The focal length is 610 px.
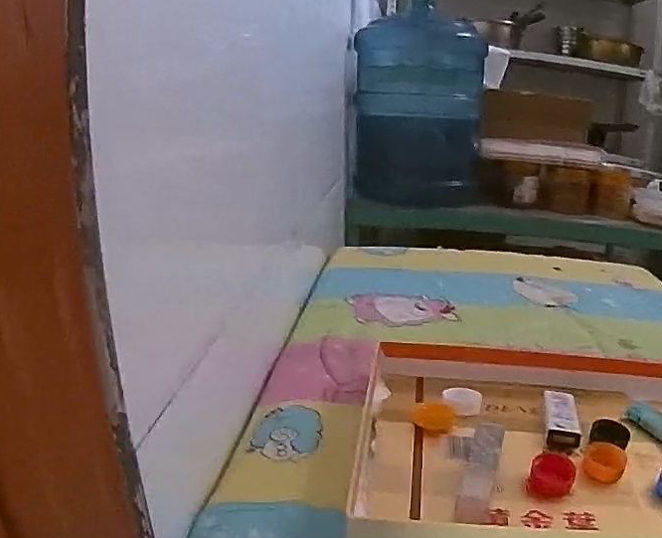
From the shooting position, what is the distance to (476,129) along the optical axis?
1.212 metres

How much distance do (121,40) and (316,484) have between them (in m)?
0.282

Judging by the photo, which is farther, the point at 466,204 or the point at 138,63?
the point at 466,204

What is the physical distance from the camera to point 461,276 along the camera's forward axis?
0.795 meters

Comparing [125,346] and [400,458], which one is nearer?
[125,346]

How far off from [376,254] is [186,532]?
0.623 metres

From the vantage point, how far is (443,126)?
1.198 m

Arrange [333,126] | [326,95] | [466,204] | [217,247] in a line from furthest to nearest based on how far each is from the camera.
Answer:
[466,204], [333,126], [326,95], [217,247]

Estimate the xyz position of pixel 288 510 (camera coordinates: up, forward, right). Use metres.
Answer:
(-0.143, 0.344, -0.026)

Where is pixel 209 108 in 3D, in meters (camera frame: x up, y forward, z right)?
(0.104, 0.377, -0.077)

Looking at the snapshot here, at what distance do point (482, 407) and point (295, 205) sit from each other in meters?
0.324

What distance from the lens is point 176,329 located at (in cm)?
33.2

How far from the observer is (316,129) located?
792mm

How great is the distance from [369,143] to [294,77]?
600mm

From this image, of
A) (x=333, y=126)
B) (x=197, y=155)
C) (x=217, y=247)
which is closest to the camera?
(x=197, y=155)

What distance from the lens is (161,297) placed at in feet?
1.024

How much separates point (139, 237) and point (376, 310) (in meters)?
0.415

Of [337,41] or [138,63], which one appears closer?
[138,63]

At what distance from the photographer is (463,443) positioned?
40.0 cm

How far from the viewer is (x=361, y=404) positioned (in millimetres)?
472

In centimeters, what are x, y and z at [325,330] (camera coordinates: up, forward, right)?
(-6.2, 61.5, -0.6)

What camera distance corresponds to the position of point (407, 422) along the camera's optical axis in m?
0.427

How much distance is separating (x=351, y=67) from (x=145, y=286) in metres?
0.992
